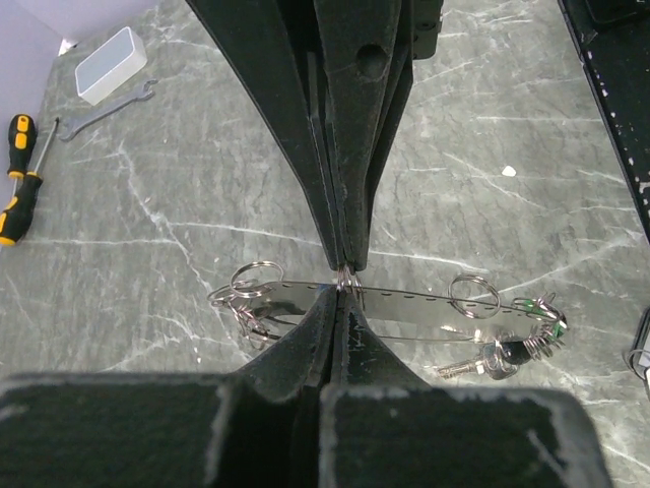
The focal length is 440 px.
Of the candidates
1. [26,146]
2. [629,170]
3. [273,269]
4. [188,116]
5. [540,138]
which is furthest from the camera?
[26,146]

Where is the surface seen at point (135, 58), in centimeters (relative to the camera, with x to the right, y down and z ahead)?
(-25.4, -24.9, 60.8)

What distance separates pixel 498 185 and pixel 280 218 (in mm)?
194

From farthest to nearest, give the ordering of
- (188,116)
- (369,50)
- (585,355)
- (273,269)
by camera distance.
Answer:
(188,116), (273,269), (585,355), (369,50)

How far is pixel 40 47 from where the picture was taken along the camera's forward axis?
739 mm

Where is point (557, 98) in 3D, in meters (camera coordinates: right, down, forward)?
(0.182, -0.114, 0.329)

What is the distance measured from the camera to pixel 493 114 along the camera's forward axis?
13.77 inches

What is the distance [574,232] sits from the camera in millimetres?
290

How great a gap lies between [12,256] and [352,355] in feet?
2.115

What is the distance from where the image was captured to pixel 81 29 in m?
0.765

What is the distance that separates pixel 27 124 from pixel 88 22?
217 mm

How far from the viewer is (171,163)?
51.3 centimetres

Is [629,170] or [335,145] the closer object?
[335,145]

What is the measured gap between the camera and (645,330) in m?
0.248

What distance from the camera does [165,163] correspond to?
1.700ft

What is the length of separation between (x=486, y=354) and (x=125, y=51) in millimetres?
601

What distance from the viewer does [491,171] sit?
333mm

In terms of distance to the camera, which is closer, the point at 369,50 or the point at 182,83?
the point at 369,50

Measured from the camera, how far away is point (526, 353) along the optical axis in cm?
27.3

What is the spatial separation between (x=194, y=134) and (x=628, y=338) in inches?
18.15

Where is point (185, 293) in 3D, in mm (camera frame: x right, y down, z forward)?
(-134, 48, 434)

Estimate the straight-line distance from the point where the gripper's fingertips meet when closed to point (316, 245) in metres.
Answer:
0.235

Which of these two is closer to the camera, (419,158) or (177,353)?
(419,158)

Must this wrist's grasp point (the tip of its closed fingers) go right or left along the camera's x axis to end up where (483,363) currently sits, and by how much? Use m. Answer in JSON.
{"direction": "right", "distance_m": 0.102}

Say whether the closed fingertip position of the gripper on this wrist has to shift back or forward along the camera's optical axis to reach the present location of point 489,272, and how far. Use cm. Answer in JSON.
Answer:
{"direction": "forward", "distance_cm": 15.9}

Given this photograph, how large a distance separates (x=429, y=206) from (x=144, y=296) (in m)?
0.299

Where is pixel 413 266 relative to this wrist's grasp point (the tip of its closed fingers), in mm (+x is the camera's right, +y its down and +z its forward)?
(64, -1, 186)
